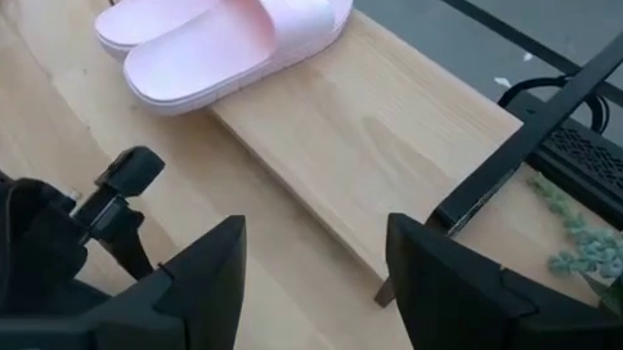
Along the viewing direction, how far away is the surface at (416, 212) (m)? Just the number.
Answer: 0.344
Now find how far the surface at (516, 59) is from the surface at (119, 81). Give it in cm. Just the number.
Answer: 156.0
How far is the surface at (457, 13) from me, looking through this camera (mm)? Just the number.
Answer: 1736
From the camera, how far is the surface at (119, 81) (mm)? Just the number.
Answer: 454
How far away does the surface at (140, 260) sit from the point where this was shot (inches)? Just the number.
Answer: 10.4
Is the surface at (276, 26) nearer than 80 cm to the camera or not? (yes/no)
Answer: yes
